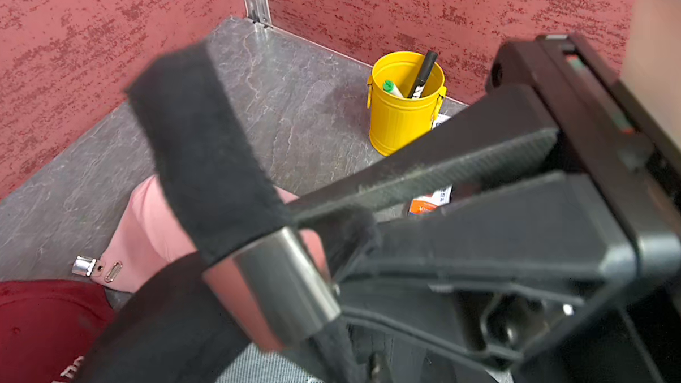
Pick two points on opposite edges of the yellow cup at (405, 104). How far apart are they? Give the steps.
Actual size ≈ 10.2 cm
Opposite edges: (367, 104), (443, 104)
Size in pixels = 443 - 367 = 76 px
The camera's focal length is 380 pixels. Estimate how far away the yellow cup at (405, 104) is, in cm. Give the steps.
Depth = focal length * actual size / size in pixels = 380 * 10.2 / 76 = 51.0 cm
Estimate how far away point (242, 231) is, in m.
0.07
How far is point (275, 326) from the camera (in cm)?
7.5
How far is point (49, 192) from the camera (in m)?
0.52
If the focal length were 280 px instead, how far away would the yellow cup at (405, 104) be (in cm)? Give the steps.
Depth = focal length * actual size / size in pixels = 280 * 10.2 / 76 = 37.6 cm
